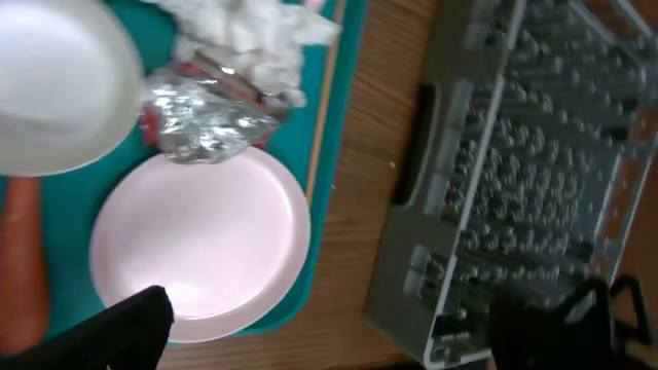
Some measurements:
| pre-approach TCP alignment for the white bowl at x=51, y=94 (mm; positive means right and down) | [-194, -28] |
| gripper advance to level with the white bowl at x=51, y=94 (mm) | 164 |
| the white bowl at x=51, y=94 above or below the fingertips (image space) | above |
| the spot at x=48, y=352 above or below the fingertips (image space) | below |
